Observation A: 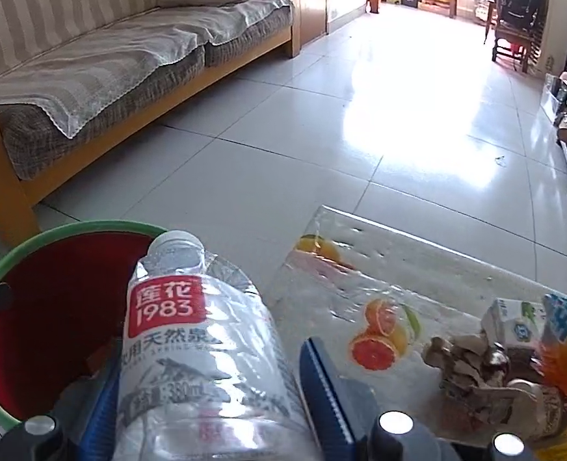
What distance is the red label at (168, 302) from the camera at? 0.103 m
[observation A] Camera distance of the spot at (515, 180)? 1.345 m
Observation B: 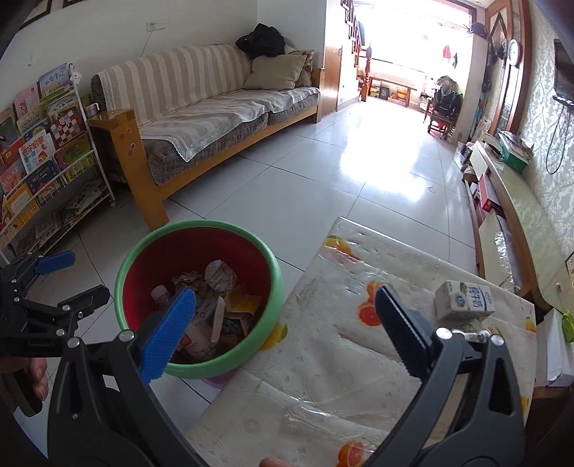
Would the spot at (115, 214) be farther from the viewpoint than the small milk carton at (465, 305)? Yes
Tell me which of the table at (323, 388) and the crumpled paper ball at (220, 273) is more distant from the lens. The crumpled paper ball
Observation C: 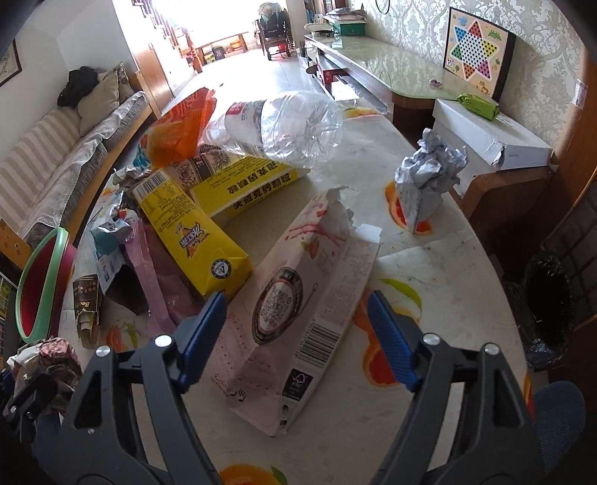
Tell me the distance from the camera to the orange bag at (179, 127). 0.172 m
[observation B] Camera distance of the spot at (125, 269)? 0.258 m
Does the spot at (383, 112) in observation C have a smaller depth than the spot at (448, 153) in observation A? Yes
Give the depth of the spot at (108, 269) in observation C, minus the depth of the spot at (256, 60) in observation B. -1.424 m
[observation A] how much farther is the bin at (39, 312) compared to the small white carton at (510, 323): 0.075 m
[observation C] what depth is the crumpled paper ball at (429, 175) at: 0.153 m
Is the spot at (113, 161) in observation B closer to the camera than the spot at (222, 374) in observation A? No
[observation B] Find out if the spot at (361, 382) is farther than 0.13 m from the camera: Yes
